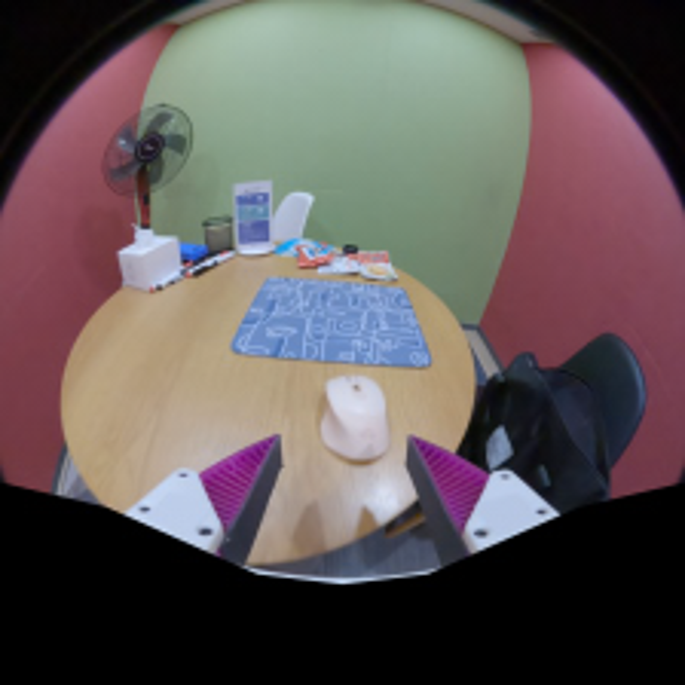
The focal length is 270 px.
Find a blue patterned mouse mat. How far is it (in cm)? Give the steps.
Position in the image: (328, 313)
Edges: (245, 315), (419, 328)
Span in the image = √((419 - 245)² + (328 - 315)²) = 174 px
Physical span ≈ 30.2 cm
Distance from the camera = focal length × physical span / span in the image = 270 × 30.2 / 174 = 46.9 cm
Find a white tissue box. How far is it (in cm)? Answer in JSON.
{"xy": [148, 261], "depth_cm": 45.1}
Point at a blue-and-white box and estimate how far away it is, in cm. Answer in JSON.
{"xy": [252, 221], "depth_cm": 61.1}
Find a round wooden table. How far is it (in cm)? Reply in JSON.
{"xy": [154, 383], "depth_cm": 29.7}
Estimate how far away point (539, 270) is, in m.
1.14
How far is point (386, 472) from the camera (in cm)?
24.9
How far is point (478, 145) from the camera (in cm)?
103.4
